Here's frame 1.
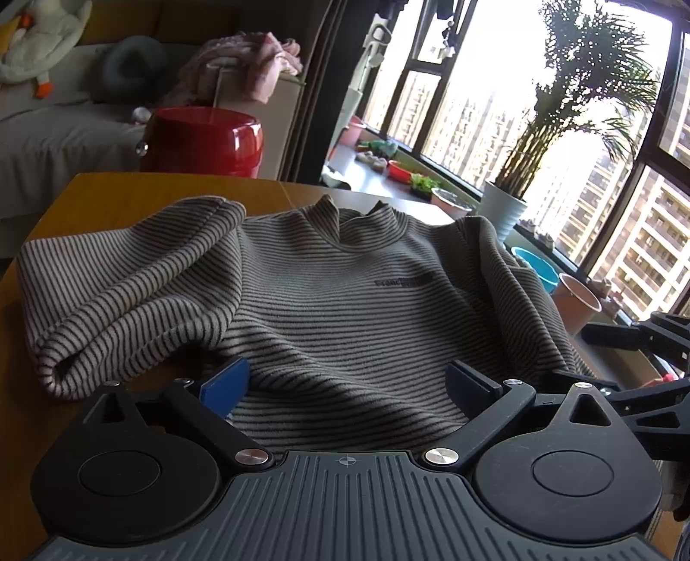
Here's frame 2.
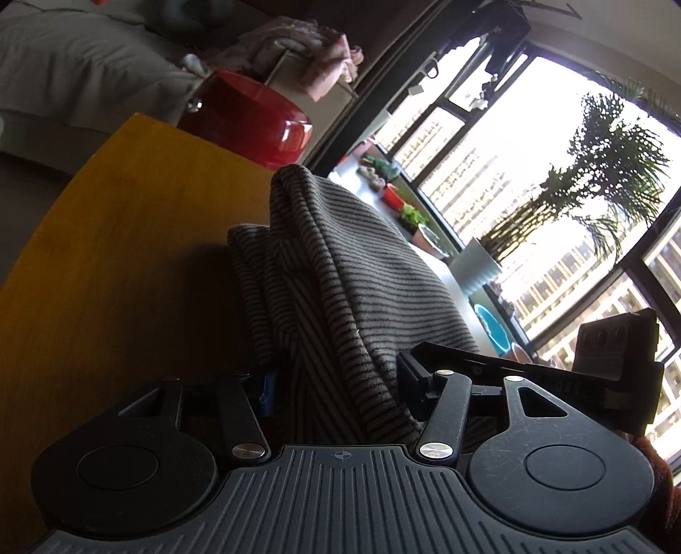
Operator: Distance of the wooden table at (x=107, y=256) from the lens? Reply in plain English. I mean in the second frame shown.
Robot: 5.6 in or so.
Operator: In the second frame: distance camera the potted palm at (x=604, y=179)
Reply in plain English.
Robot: I'd estimate 56.0 in.
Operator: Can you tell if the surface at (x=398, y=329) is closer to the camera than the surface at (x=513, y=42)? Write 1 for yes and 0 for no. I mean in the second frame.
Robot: 1
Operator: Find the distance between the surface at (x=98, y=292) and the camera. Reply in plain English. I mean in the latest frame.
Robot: The surface at (x=98, y=292) sits about 5.0 in away.
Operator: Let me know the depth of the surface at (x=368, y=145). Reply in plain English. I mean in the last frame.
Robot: Approximately 138.0 in.
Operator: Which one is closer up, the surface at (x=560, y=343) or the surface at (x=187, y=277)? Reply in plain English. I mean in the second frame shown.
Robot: Going with the surface at (x=187, y=277).
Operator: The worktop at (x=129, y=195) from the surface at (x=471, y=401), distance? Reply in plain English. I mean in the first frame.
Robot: Straight line: 13.2 in.
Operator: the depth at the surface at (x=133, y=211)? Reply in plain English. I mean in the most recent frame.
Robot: About 7.0 in from the camera.
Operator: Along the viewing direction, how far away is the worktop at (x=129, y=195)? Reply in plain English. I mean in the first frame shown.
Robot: Maybe 10.4 in.
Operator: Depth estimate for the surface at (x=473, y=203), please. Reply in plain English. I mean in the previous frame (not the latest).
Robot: Roughly 91.6 in.
